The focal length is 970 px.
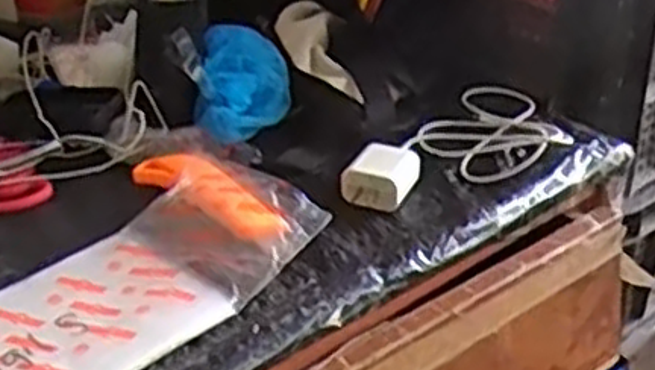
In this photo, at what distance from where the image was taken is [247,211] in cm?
62.7

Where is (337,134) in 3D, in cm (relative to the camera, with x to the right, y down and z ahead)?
(0.7, -3.8, 73.7)

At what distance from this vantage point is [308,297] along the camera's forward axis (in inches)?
23.25

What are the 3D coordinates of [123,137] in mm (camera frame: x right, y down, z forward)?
(-158, -37, 747)

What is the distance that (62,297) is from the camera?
1.923ft

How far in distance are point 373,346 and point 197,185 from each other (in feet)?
0.535

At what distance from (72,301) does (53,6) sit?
471mm

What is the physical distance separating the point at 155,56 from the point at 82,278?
8.69 inches

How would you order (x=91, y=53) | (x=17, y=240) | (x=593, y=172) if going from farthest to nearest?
(x=91, y=53)
(x=593, y=172)
(x=17, y=240)

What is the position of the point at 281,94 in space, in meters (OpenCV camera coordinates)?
(-0.036, -0.070, 0.757)

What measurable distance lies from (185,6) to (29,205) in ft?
0.635

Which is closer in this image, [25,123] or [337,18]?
[25,123]

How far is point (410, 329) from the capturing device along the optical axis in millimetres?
614

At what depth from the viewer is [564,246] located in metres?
0.685

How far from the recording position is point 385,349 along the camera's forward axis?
1.979ft

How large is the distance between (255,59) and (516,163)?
21.3 centimetres

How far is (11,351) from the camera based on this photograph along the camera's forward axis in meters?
0.543

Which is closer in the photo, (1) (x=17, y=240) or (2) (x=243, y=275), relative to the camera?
(2) (x=243, y=275)

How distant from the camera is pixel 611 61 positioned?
0.842m

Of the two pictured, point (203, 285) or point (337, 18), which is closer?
point (203, 285)

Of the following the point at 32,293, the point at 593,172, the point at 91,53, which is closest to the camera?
the point at 32,293

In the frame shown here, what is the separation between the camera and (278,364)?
0.571 m

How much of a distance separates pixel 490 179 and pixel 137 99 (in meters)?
0.274
